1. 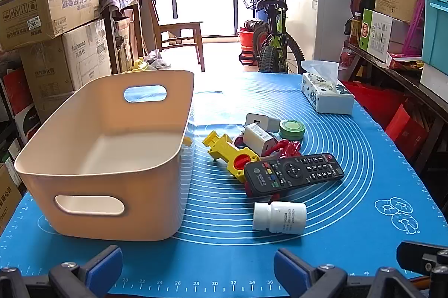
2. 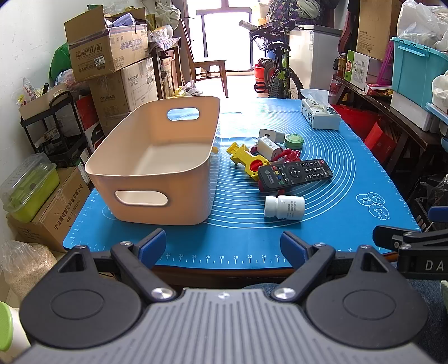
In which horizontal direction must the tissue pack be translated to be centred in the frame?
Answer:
Left
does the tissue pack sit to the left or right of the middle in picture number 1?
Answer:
Right
